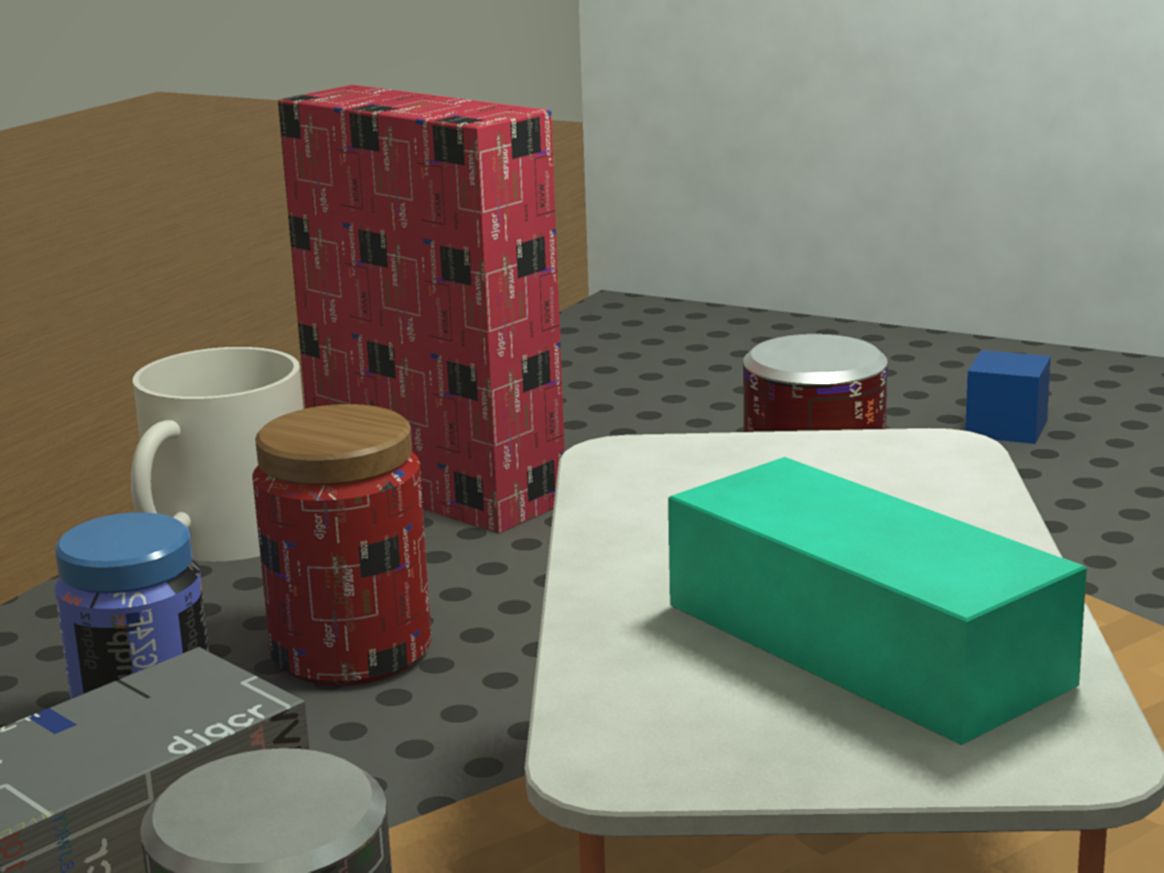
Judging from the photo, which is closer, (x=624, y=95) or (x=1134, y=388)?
(x=1134, y=388)

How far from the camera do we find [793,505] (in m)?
0.61

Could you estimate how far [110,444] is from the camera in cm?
328.1

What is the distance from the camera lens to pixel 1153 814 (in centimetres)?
75.2

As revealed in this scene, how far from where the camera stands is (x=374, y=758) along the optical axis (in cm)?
81.7

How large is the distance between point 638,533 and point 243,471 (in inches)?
14.76

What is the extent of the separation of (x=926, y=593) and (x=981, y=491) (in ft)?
0.61

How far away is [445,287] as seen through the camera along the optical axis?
1015 mm

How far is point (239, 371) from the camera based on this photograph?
1.08m

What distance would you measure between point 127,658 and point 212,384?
0.30 m

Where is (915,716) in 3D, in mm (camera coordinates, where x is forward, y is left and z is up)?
(551, -97, -82)

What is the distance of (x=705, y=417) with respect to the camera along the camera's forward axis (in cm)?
121.2

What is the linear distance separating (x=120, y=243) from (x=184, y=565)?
398.4 centimetres

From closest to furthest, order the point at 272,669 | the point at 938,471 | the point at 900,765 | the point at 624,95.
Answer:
the point at 900,765 < the point at 938,471 < the point at 272,669 < the point at 624,95

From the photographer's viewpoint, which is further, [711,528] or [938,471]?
[938,471]

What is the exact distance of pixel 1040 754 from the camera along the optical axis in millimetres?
534

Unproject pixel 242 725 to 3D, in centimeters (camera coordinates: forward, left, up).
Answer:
(70.4, 12.7, -10.8)
